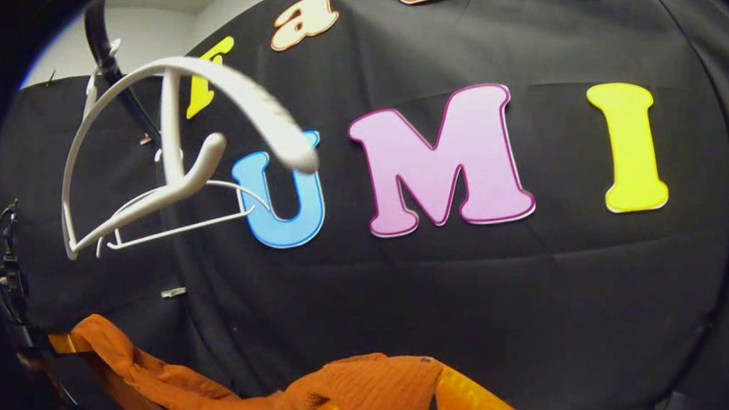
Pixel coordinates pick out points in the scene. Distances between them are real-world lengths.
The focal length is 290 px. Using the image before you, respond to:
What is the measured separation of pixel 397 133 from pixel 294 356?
77.7 centimetres

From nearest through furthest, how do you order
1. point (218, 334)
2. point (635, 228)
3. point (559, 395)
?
point (635, 228), point (559, 395), point (218, 334)

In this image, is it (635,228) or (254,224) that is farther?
(254,224)

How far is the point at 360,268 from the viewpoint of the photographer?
0.61 meters

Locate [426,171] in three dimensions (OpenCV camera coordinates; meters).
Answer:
(0.116, -0.074, 0.533)

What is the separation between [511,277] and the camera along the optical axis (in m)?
0.47

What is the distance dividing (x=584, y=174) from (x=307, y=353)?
868mm

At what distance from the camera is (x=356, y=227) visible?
0.62 meters

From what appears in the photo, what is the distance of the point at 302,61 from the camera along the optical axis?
2.205 feet

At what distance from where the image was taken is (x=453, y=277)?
522mm

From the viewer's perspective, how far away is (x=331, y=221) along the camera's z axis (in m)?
0.64

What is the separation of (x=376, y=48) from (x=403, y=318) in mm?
710

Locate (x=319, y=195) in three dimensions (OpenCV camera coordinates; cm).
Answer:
(-10.4, -2.6, 65.5)

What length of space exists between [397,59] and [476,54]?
0.17 meters

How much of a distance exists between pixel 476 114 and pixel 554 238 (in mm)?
299

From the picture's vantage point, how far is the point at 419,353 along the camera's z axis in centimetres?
57.2

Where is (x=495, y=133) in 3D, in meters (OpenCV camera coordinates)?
(0.230, -0.152, 0.463)

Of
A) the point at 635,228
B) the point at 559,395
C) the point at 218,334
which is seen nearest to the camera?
the point at 635,228

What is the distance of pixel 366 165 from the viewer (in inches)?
23.69

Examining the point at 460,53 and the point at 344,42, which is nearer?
the point at 460,53

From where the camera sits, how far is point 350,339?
65.1 cm

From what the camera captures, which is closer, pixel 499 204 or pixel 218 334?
pixel 499 204

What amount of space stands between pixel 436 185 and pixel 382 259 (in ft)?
0.68
